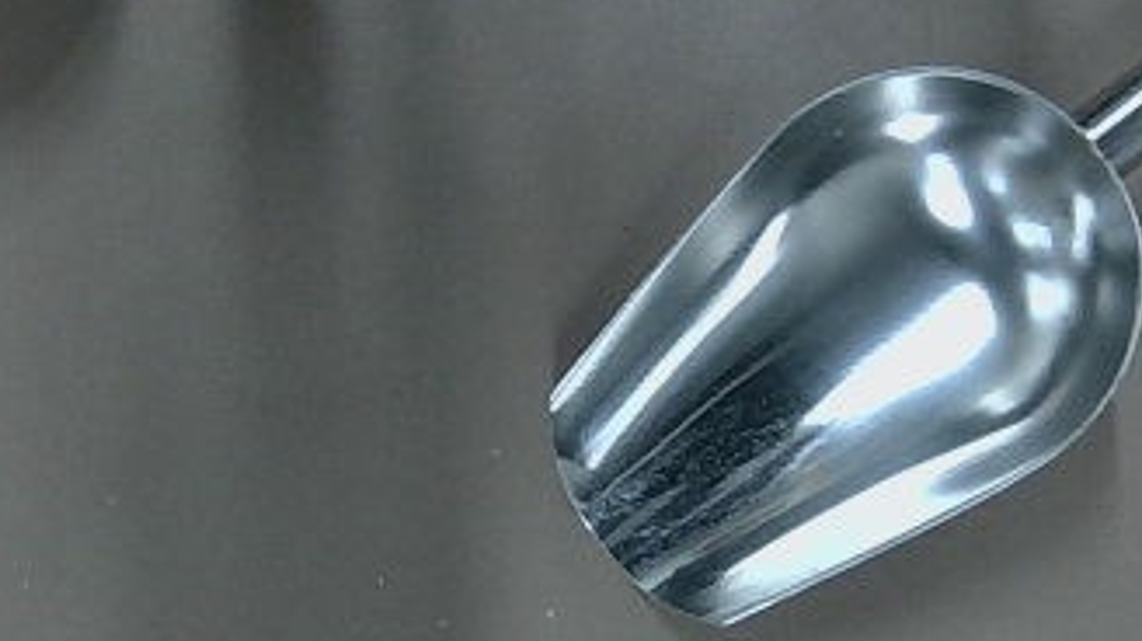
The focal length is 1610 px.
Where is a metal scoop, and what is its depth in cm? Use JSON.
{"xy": [889, 325], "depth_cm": 38.1}
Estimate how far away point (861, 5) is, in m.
0.410
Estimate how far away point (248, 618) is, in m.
0.406
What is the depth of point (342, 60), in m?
0.415
